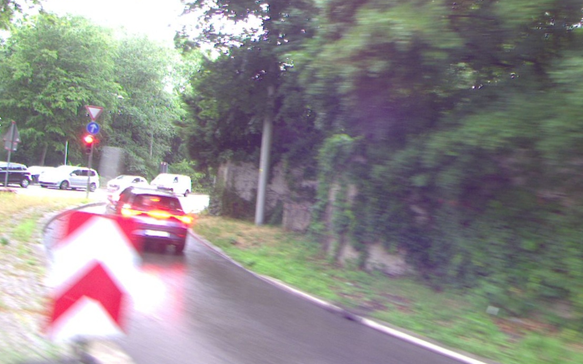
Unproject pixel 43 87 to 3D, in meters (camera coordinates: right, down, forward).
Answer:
(-24.03, -8.84, 54.98)

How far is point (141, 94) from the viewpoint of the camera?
6756cm

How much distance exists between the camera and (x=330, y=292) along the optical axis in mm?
9797

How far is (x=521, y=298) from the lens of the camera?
8.12 metres

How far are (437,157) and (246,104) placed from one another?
13808mm

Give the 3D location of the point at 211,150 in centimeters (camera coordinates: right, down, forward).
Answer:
(-370, -140, 2533)

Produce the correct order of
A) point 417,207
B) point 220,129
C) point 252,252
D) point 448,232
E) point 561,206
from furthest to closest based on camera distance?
1. point 220,129
2. point 252,252
3. point 417,207
4. point 448,232
5. point 561,206

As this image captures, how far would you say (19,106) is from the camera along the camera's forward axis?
5543cm

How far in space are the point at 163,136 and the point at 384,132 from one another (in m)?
73.8

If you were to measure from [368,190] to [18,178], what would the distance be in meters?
28.7

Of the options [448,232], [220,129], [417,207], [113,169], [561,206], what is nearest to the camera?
[561,206]

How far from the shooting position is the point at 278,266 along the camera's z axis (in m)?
12.4

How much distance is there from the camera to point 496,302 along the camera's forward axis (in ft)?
27.4

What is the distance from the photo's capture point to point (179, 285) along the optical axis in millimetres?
9152

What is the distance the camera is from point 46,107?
55.8m

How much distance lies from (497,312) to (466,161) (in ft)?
8.47

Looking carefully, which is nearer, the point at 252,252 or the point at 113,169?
the point at 252,252

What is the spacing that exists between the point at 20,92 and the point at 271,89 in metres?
44.6

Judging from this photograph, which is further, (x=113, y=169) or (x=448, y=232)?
(x=113, y=169)

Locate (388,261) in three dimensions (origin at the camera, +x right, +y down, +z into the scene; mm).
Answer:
(2261, 1790, 11813)

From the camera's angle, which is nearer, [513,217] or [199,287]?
[513,217]

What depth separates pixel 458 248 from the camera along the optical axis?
8897 millimetres

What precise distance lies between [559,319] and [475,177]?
8.21 ft
